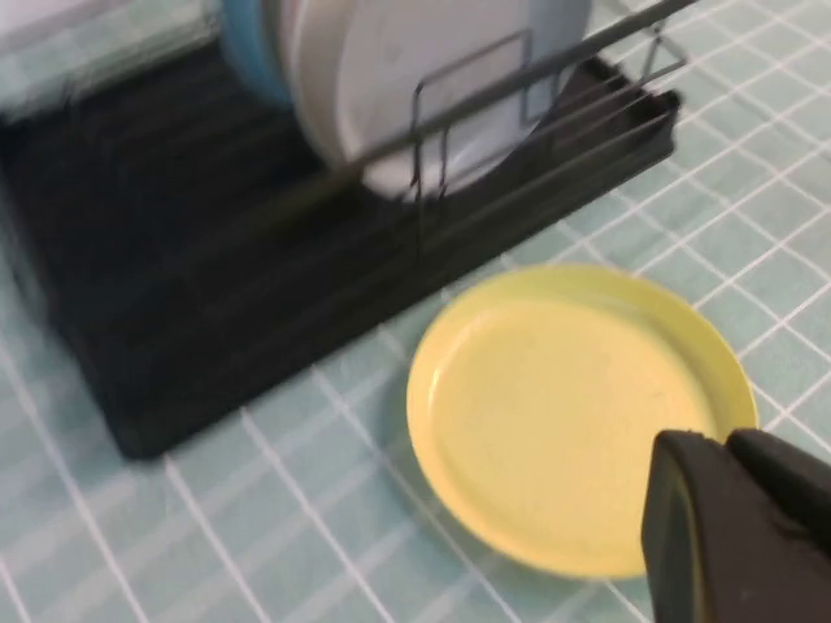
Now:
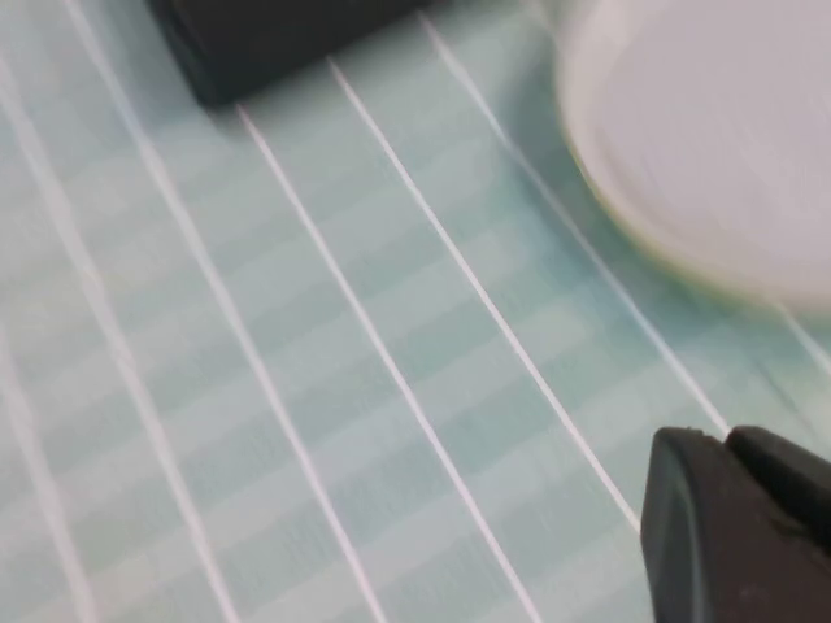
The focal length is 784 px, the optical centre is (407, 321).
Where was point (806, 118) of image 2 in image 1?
[589, 367]
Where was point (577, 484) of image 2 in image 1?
out of view
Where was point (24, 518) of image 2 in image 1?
out of view
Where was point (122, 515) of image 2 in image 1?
out of view
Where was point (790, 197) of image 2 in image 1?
[584, 437]
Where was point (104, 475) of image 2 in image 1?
out of view
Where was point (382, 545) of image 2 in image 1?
out of view
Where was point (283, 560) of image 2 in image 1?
out of view
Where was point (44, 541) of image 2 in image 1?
out of view
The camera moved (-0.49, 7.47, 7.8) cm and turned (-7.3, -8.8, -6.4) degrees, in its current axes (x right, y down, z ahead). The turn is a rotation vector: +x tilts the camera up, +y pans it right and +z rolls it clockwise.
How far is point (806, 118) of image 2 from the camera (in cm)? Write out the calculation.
Same point in image 1: (589, 367)
Lens distortion: small
With the camera's turn undone = (589, 367) rotated by (7.3, 8.8, 6.4) degrees = (720, 295)
Shift in y = 295 − 118 = 177 px
Pixels from centre = 295 − 321 = -26 px
Depth = (focal length × move down − pixels from centre × move ahead) / shift = (784 × 7.47 − (-26) × 7.8) / 177 = (5856.48 − (-202.8)) / 177 = 6059.28 / 177 = 34.2 cm
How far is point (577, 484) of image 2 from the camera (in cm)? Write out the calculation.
Same point in image 1: out of view, so can't triangulate
Estimated depth ≈ 30.2 cm
